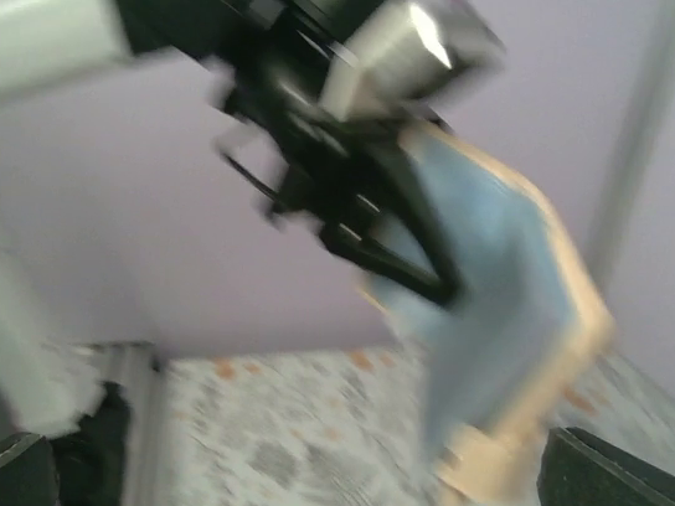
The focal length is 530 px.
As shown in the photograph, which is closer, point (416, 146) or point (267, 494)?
point (416, 146)

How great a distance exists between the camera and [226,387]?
72.4 centimetres

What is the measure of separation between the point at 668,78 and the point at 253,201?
605 mm

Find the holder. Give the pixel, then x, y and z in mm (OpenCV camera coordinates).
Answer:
(495,328), at (60, 29, 207)

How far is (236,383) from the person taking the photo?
0.733 m

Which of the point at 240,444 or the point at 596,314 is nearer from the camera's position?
the point at 596,314

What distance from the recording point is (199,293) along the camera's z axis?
2.547ft

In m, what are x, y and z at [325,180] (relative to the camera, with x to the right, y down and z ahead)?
(-0.006, -0.035, 0.261)

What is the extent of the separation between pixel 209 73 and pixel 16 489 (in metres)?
0.638

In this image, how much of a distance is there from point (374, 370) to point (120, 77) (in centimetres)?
52.5

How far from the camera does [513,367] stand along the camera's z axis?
184 millimetres

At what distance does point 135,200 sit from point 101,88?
147 millimetres

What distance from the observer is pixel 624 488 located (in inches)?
2.87

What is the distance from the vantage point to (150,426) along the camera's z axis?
64.1 cm

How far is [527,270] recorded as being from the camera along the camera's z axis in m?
0.201

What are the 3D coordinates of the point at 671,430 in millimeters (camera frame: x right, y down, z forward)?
(440, 236, 732)

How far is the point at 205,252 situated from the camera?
0.751m

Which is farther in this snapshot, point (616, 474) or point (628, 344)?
point (628, 344)
